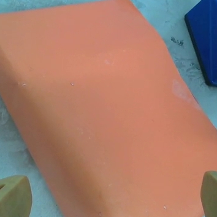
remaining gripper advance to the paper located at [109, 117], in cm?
8.4 centimeters
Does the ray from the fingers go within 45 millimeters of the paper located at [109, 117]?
yes
